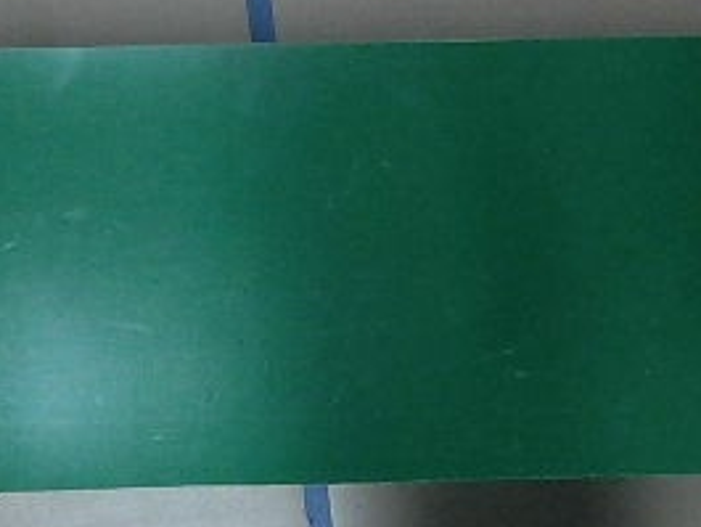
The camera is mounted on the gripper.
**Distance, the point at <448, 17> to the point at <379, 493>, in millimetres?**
191 millimetres.

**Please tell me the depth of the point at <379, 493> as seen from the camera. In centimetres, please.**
48.7 centimetres.

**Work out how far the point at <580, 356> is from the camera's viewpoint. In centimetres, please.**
41.7 centimetres.

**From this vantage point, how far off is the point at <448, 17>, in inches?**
19.2 inches.

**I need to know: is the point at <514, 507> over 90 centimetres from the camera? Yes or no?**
No.

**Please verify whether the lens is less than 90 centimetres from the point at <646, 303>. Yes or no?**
Yes.

